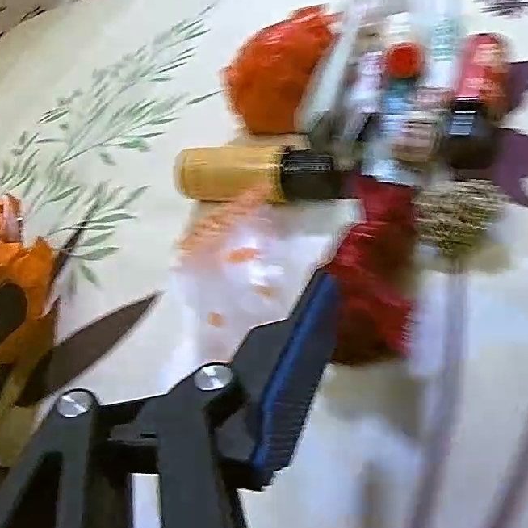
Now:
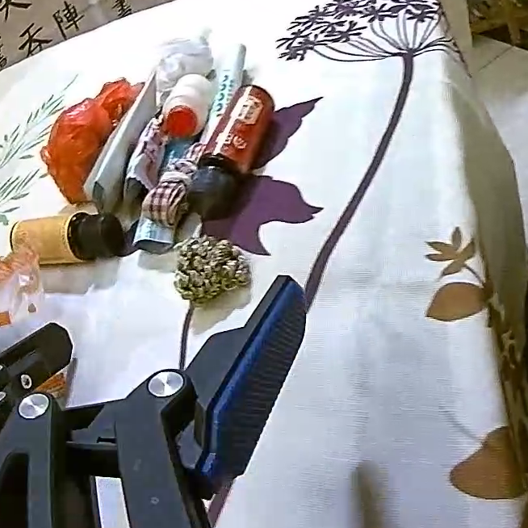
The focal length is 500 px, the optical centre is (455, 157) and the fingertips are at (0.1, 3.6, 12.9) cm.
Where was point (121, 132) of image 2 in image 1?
[334, 62]
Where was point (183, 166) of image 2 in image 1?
[427, 107]
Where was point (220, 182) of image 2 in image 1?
[478, 128]
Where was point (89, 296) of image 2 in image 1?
[301, 242]
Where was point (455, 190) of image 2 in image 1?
out of view
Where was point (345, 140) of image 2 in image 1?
out of view
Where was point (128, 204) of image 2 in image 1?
[346, 142]
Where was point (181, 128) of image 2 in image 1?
[399, 68]
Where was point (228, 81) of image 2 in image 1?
[444, 26]
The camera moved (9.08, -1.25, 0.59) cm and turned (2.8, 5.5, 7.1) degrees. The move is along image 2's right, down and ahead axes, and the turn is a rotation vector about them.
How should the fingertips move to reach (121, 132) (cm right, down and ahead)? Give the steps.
Match in image 1: (334, 62)
Lens distortion: too large to triangulate
Depth ≈ 21.0 cm
Right of the camera ≈ -16.8 cm
Down from the camera ≈ -1.2 cm
Offset = (right, down, depth) − fingertips = (-16.8, -1.2, 21.0) − (0.1, 3.6, 12.9) = (-16.9, -4.8, 8.1) cm
Between the fingers? no
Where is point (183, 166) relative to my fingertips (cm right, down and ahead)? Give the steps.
Match in image 1: (427, 107)
Lens distortion: too large to triangulate
Depth ≈ 20.5 cm
Right of the camera ≈ -12.5 cm
Down from the camera ≈ 0.4 cm
Offset = (right, down, depth) − fingertips = (-12.5, 0.4, 20.5) − (0.1, 3.6, 12.9) = (-12.6, -3.2, 7.6) cm
Between the fingers? no
